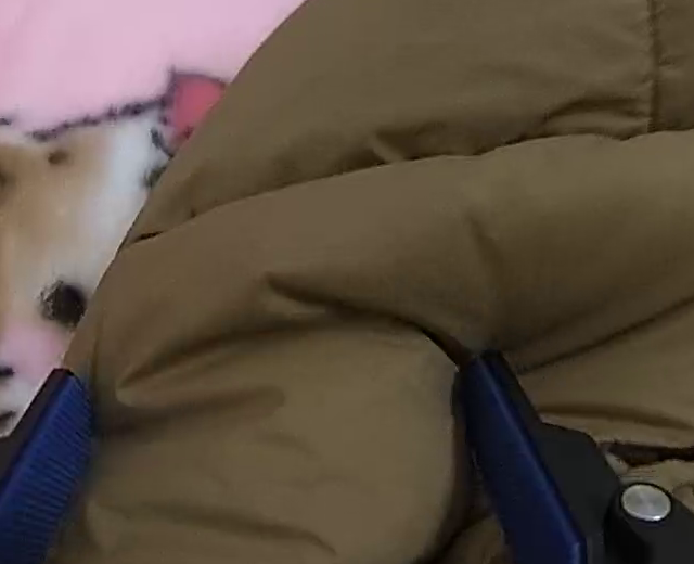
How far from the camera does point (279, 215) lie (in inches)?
4.31

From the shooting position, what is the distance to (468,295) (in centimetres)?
10.7

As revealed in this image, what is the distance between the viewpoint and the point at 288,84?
122 millimetres

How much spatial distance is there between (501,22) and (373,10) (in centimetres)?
2.5

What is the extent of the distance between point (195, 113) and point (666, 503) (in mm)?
149

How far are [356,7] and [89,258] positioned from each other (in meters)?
0.083

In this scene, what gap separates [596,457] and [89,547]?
75mm

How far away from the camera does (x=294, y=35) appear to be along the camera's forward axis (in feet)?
0.420

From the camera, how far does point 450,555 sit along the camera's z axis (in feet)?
0.343

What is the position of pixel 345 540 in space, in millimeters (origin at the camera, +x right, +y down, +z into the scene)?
(0, 37, 92)

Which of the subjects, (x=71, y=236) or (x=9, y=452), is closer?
(x=9, y=452)

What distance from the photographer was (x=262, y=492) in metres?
0.093

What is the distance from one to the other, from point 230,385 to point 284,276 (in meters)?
0.019

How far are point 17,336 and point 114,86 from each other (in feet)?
0.253

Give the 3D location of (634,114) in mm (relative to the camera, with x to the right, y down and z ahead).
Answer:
(58, -32, 121)

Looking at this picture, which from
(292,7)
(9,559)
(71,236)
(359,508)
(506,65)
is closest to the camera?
(9,559)

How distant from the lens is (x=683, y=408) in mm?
104

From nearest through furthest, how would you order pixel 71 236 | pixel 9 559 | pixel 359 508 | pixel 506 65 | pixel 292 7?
pixel 9 559 < pixel 359 508 < pixel 506 65 < pixel 71 236 < pixel 292 7

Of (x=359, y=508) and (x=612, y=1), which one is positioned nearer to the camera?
(x=359, y=508)

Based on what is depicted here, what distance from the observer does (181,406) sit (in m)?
0.102

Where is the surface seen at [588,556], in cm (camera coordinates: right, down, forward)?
(2.9, 3.3, 7.1)

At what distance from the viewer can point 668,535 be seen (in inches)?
2.76
